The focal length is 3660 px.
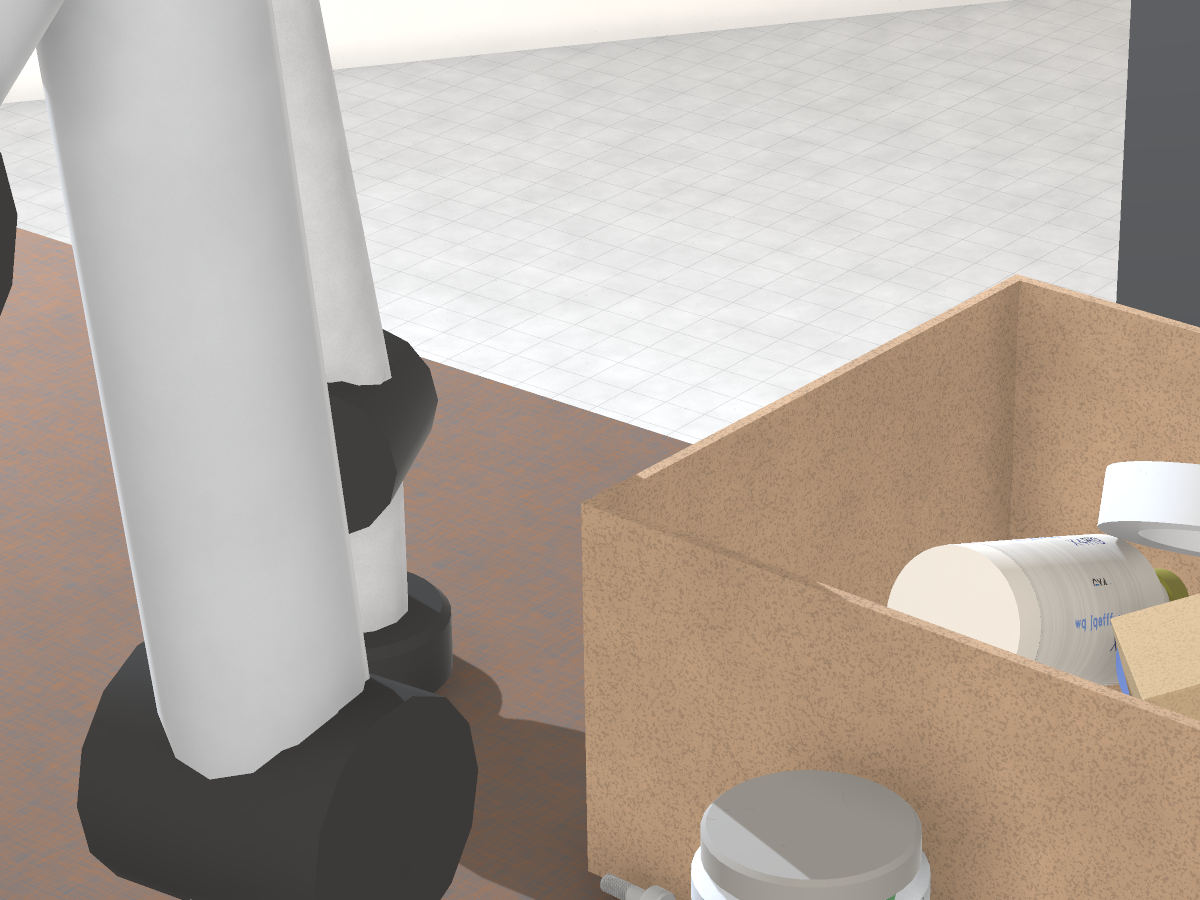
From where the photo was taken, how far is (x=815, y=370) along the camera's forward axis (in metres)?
3.55

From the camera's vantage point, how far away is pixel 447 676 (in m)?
1.66

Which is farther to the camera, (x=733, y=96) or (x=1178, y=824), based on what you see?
(x=733, y=96)

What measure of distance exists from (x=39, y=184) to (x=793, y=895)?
112.10 inches

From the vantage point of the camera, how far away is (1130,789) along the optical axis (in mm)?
1306

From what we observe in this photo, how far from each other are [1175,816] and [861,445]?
1.067 feet

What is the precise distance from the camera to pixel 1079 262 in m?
3.79

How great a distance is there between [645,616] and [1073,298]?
11.70 inches

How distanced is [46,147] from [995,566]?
9.389ft

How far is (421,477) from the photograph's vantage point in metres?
1.86

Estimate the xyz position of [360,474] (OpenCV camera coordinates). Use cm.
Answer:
(-10.4, 1.1, 158.4)

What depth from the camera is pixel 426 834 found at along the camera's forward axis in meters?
1.33

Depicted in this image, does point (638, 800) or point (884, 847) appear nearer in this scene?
point (884, 847)

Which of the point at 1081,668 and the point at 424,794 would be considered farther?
the point at 1081,668

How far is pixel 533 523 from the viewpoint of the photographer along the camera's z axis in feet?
5.94

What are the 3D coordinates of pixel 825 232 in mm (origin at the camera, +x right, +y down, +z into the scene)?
(239, -230, 3873)

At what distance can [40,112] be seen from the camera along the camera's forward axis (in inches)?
167.06
